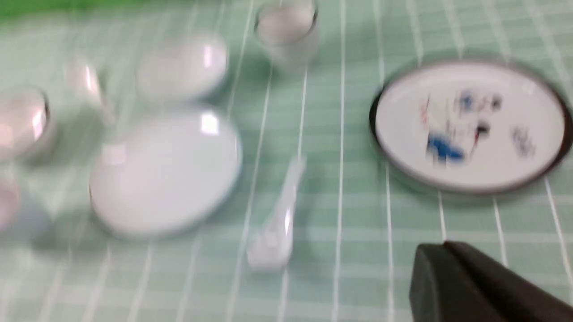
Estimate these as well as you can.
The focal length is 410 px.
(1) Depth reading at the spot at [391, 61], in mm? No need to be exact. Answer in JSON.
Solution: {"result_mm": 506}
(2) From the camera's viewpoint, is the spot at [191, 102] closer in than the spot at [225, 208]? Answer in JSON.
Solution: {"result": false}
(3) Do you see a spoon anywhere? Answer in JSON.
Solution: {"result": true}
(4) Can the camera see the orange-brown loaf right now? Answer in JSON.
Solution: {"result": false}
